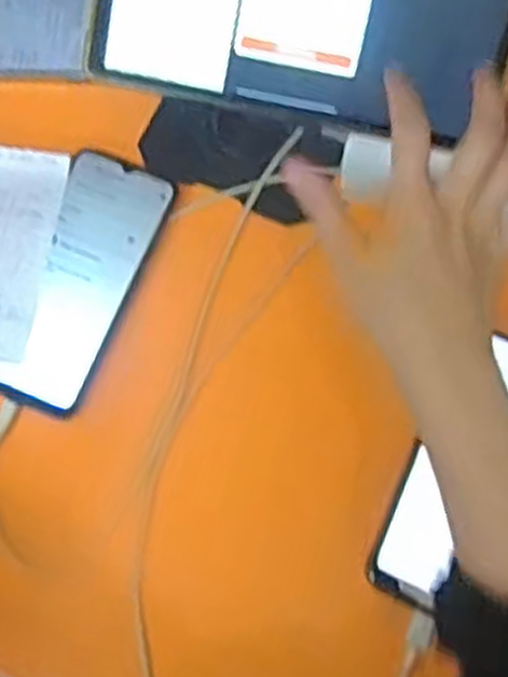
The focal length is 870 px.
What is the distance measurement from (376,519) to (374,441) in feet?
0.14

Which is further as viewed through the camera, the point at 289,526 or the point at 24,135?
the point at 24,135

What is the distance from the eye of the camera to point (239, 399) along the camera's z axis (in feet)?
1.76

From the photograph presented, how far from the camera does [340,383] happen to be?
0.53 metres

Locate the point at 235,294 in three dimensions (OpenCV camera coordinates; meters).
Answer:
(-0.012, -0.029, 0.554)

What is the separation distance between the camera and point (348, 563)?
1.711ft

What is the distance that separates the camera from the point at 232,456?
53.2cm

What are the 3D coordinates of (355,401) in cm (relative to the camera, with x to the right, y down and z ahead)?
(6.0, 3.6, 53.1)

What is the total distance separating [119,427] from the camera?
53.4 cm

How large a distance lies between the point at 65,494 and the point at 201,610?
101mm

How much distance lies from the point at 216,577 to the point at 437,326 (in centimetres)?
20.8

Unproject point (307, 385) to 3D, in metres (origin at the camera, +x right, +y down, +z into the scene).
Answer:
(0.032, 0.027, 0.535)

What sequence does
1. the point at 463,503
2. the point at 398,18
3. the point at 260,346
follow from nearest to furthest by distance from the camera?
1. the point at 463,503
2. the point at 398,18
3. the point at 260,346

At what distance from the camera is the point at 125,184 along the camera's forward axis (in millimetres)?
560

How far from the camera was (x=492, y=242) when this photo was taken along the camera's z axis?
43.5cm

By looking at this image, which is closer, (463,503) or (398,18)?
(463,503)

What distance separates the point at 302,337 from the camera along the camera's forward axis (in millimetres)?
540

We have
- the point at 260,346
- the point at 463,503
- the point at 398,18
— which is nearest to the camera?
the point at 463,503

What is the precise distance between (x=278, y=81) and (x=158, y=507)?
262 mm

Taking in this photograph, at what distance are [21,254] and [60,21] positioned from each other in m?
0.18

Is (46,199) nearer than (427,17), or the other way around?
(427,17)

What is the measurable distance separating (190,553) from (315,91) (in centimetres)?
28.1

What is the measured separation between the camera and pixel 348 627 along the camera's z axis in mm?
514
